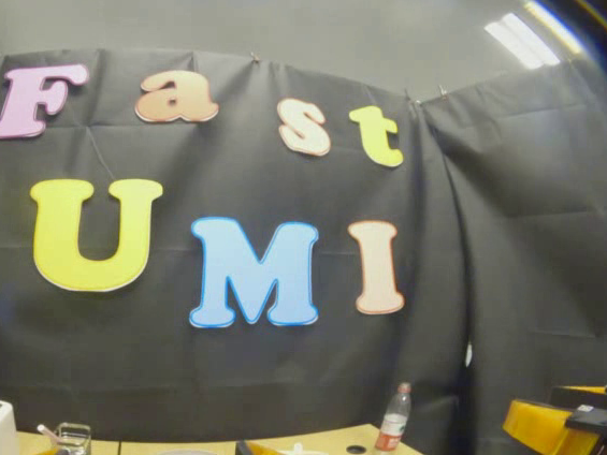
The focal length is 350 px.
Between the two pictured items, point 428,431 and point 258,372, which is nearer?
point 258,372

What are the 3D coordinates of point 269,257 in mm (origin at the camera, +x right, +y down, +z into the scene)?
(-97, 94, 966)

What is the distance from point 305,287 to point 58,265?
2.280 feet

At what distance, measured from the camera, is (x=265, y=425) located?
0.856 metres

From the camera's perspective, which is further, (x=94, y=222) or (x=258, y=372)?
(x=258, y=372)

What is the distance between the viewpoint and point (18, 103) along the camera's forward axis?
745 mm

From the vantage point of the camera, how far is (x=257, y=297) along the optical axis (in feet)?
3.034

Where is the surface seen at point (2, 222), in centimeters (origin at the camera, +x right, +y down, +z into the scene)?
(-77.1, -5.1, 65.1)

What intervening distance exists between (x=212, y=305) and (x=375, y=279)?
1.792 ft

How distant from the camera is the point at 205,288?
0.865 m

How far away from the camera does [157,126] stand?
91.5 centimetres

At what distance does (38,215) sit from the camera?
0.704 metres

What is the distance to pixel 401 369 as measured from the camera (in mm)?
1086

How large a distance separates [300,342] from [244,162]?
616 millimetres

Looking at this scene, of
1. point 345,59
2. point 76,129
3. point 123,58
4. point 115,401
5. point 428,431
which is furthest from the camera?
point 345,59

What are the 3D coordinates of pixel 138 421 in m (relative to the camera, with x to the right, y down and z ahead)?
(-0.398, 0.588, 0.696)

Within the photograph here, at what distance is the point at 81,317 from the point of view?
0.698 m

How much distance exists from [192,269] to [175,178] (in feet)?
0.964

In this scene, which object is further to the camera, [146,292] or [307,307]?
[307,307]

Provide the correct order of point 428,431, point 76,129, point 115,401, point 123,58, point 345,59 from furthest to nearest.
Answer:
point 345,59
point 428,431
point 123,58
point 76,129
point 115,401

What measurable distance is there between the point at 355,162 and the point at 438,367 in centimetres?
88.2

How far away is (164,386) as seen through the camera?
0.755m

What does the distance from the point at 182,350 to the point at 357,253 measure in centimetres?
63.2
